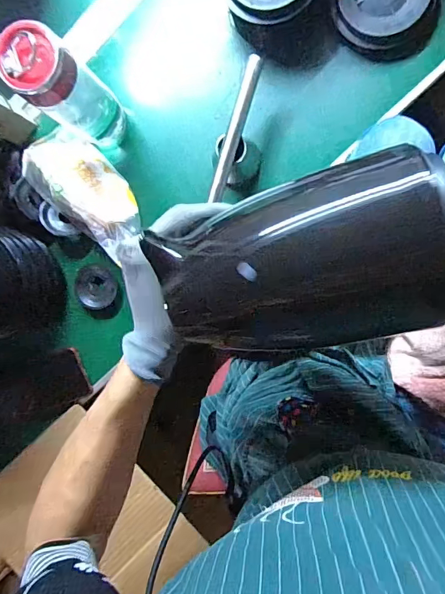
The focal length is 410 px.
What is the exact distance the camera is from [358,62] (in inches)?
20.67

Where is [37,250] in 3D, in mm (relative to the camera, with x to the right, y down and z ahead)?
(-246, -60, 565)

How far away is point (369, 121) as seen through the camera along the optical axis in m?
0.533

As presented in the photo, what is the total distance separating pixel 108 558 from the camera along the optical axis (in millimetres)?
555

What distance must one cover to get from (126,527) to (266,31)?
686 mm

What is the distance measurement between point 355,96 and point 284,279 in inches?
12.63

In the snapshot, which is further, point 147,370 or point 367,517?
point 147,370

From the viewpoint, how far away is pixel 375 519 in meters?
0.275

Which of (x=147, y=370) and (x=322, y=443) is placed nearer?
(x=147, y=370)

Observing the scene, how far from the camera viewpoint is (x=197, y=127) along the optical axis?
57.3cm

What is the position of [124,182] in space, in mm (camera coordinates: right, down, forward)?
(-129, -151, 562)

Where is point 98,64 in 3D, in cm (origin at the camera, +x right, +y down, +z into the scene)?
(-16.7, -31.4, 58.4)

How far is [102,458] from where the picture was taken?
34.5 cm

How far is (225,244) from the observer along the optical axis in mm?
328

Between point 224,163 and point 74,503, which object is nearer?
point 74,503

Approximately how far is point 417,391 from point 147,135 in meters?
0.486

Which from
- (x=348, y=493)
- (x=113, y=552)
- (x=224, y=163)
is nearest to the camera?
(x=348, y=493)

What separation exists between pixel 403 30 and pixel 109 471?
0.579 meters

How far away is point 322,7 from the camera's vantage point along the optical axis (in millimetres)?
513

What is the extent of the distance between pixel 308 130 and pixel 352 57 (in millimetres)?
100

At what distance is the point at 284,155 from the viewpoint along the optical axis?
0.541m

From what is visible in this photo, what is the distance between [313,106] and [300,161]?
0.233 ft

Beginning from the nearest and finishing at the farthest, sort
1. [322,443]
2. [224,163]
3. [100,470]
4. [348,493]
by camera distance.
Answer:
[348,493] → [100,470] → [322,443] → [224,163]
